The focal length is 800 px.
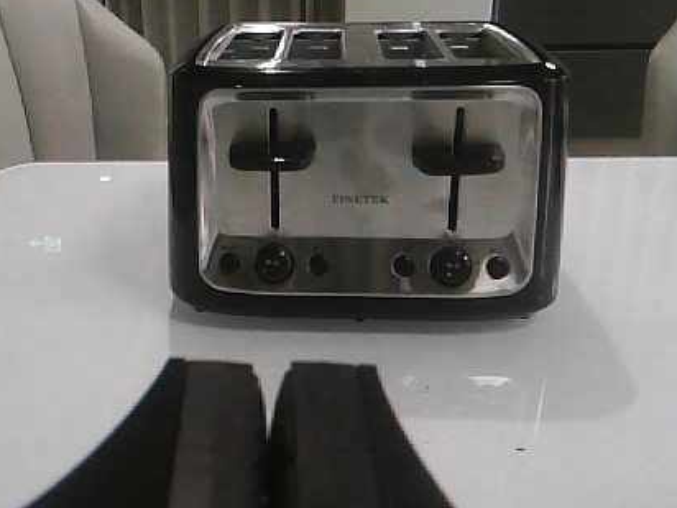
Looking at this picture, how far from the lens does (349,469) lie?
90 millimetres

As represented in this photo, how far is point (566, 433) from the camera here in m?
0.450

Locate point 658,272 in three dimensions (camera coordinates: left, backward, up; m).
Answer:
(-0.246, -0.651, -0.014)

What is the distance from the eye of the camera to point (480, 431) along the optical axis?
1.466 feet

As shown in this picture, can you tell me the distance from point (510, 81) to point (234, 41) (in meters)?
0.217

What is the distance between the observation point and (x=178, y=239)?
0.535 meters

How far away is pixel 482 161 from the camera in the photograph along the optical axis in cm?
49.4

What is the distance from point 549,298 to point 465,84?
0.507 feet

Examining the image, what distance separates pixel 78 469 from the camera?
8.5 centimetres

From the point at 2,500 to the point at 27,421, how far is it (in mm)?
67

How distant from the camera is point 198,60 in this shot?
0.527 m

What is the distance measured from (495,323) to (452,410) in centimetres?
11.8

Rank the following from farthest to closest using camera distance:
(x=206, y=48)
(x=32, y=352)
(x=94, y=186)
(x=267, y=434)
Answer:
(x=94, y=186) → (x=206, y=48) → (x=32, y=352) → (x=267, y=434)

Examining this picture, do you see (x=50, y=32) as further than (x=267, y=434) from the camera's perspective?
Yes

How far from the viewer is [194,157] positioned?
50.9cm

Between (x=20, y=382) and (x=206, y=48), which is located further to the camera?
(x=206, y=48)

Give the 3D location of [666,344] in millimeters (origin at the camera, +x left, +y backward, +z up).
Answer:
(-210, -545, -58)

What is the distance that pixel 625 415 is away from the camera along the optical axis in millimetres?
467

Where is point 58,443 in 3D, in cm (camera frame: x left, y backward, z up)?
(15.1, -42.7, -10.2)

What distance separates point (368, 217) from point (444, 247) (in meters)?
0.053

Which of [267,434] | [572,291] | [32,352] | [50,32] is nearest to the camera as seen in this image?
[267,434]

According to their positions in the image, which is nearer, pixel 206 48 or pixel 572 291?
pixel 206 48

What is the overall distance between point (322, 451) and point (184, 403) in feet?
0.064
